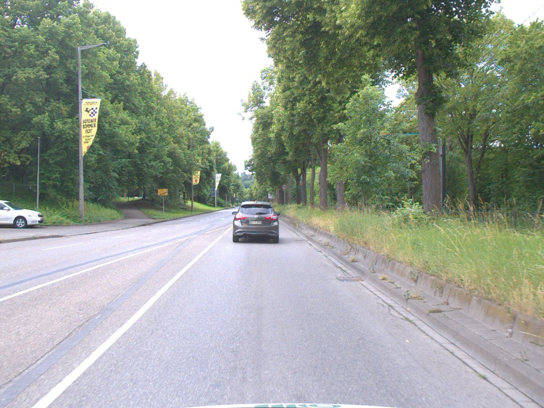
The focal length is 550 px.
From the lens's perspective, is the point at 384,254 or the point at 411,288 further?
the point at 384,254

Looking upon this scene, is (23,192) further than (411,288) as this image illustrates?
Yes

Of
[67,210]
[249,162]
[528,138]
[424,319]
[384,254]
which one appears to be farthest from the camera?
[249,162]

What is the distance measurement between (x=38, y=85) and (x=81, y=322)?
38599mm

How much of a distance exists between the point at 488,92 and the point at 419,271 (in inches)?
1390

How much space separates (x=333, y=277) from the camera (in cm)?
1160

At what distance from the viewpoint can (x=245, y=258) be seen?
1504cm

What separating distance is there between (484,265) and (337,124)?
71.7ft

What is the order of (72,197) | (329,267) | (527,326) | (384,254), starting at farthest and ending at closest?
(72,197), (329,267), (384,254), (527,326)

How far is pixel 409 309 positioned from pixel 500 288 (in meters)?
1.88

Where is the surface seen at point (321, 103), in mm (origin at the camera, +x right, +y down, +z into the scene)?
(2733, -5249, 30036)

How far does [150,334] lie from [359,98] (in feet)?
60.2

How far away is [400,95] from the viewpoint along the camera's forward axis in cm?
5549

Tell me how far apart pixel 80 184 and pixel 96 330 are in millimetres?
33964

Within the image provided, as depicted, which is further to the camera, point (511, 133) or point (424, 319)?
point (511, 133)

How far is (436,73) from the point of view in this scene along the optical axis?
14968 mm

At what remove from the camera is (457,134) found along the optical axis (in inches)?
1582

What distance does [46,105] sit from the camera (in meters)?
37.0

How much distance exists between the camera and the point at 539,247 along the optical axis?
7.08 meters

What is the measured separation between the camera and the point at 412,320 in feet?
23.7

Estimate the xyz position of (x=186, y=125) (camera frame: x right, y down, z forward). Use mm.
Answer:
(-10722, -9312, 68326)

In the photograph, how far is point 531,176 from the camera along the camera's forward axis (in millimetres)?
34713

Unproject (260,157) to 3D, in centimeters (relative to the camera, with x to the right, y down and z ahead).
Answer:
(-128, -479, 5985)
